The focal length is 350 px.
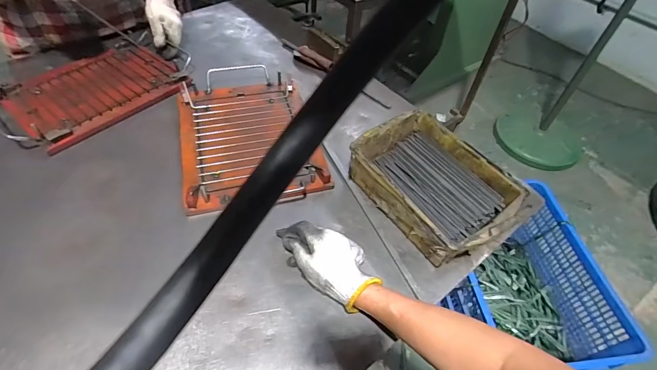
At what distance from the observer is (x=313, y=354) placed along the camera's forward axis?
1.489 ft

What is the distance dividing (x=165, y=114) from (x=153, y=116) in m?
0.020

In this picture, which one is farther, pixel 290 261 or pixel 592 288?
pixel 592 288

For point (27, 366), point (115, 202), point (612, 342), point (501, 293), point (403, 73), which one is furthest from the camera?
point (403, 73)

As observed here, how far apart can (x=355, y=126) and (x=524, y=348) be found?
0.496m

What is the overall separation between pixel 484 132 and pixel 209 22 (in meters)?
1.524

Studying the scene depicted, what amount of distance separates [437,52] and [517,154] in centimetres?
68.8

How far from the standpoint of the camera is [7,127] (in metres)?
0.657

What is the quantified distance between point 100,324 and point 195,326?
0.117 m

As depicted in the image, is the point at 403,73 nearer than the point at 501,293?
No

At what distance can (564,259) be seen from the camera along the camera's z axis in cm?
112.7

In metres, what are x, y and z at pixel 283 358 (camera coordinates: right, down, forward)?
(-0.057, 0.220, 0.449)

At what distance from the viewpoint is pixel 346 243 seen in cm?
49.2

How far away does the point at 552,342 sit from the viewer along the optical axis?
3.558 ft

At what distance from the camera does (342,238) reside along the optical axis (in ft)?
1.612

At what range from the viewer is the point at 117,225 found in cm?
53.8

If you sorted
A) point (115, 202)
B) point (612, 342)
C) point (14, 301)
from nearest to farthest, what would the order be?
point (14, 301) < point (115, 202) < point (612, 342)

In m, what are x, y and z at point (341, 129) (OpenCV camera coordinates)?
(0.026, -0.111, 0.713)

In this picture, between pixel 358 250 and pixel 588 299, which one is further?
pixel 588 299

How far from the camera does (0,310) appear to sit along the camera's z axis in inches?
17.77

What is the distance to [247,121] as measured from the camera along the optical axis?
27.07 inches

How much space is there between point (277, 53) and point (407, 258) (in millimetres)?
615

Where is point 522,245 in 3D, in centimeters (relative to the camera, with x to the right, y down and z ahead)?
(71.0, 22.1, 129.0)
